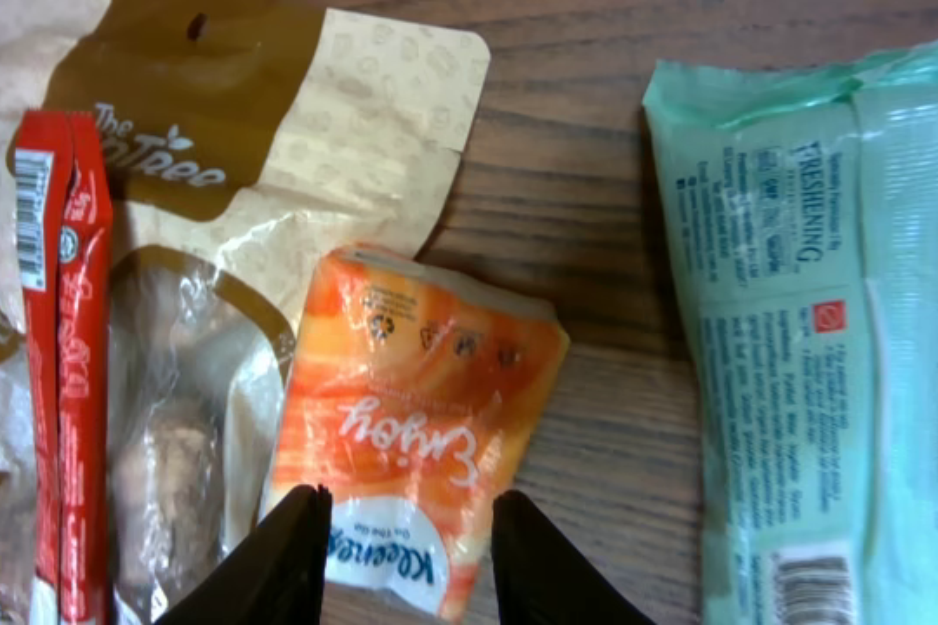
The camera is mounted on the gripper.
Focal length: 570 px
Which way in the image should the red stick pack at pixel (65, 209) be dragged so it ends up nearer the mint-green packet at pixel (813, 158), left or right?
Right
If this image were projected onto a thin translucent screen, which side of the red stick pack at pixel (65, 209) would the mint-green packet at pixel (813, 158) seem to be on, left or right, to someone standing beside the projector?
Right
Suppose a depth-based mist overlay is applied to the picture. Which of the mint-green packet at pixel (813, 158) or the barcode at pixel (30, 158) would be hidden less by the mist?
The mint-green packet
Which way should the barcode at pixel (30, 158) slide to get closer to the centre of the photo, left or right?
Right
